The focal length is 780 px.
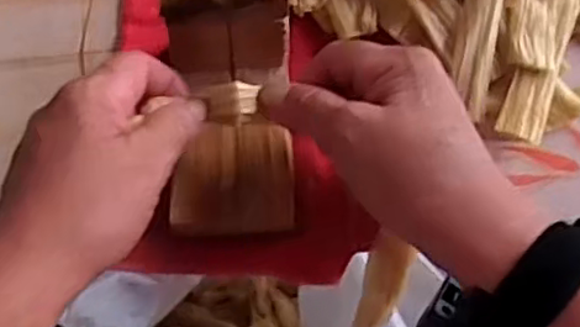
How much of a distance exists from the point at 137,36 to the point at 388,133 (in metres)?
0.183

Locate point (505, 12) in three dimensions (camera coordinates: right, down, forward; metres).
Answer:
(0.112, -0.079, 0.415)

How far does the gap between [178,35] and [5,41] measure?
127mm

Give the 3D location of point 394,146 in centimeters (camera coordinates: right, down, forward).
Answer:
(4.1, -0.7, 31.0)

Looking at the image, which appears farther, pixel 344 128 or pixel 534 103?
pixel 534 103

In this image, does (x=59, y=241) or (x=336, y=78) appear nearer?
(x=59, y=241)

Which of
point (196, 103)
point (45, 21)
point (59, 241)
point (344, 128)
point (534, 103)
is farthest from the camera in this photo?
point (45, 21)

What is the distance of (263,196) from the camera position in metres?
0.375

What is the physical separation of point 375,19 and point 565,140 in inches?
4.49

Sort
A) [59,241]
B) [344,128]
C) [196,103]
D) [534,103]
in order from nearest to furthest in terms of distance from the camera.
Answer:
[59,241] → [344,128] → [196,103] → [534,103]

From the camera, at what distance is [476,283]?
11.98 inches

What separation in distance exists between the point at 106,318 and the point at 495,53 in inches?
11.28

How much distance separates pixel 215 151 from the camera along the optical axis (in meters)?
0.386

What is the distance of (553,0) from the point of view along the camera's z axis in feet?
1.375

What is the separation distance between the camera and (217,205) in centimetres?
37.1

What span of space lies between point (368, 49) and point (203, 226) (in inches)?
4.42

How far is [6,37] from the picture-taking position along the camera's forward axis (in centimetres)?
44.4

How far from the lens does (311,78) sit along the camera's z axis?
356 mm

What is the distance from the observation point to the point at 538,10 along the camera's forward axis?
41.4 centimetres

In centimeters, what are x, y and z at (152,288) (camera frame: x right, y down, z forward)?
(-10.0, 9.0, 56.5)

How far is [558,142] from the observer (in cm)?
40.8

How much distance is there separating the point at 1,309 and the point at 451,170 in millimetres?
172

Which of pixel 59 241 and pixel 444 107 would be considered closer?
pixel 59 241
